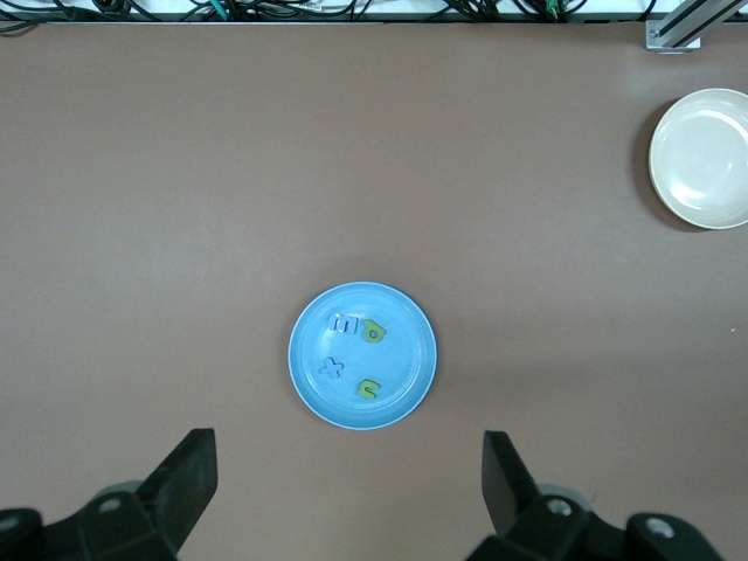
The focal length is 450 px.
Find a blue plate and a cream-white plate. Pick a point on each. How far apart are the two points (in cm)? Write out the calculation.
Blue plate: pixel (411, 360), depth ≈ 63.0 cm
Cream-white plate: pixel (703, 157), depth ≈ 65.5 cm
Difference in the image plane ≈ 51.7 cm
Depth difference = 65.5 − 63.0 = 2.5 cm
Total distance = √(difference in the image plane² + depth difference²) = √(51.7² + 2.5²) = 51.8 cm
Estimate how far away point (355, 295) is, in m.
0.624
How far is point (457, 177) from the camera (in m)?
0.645
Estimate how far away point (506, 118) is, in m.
0.649
